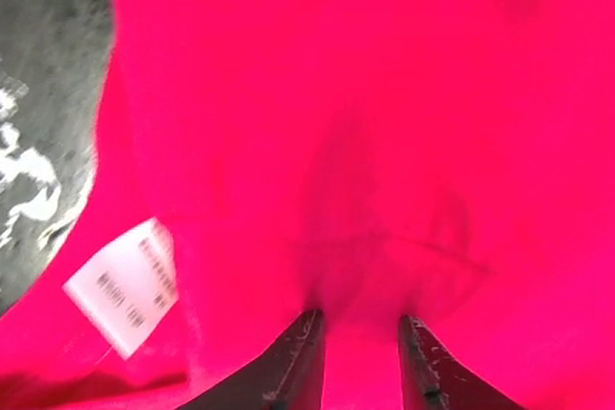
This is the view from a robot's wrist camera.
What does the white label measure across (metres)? 0.024
